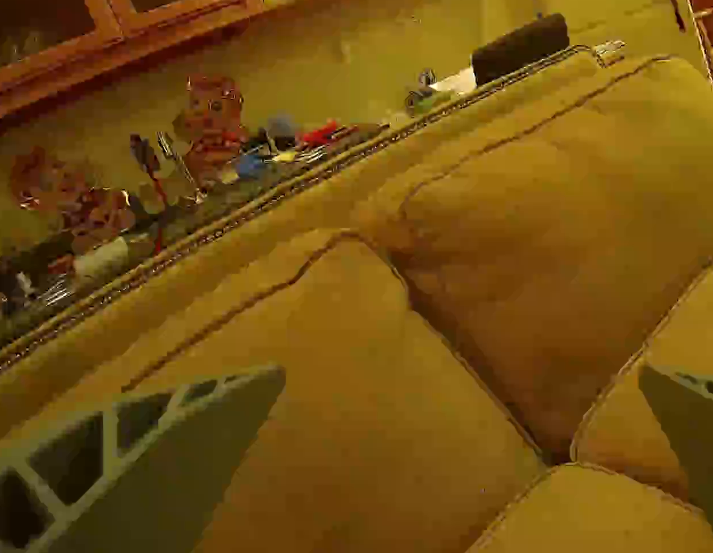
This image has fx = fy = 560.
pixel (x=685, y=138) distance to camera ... 665 mm.
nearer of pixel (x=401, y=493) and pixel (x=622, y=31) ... Pixel (x=401, y=493).
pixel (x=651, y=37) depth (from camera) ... 2361 mm.
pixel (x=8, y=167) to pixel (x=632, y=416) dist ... 1946 mm.
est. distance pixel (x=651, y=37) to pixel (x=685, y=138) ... 2176 mm.
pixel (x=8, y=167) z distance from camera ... 1780 mm.
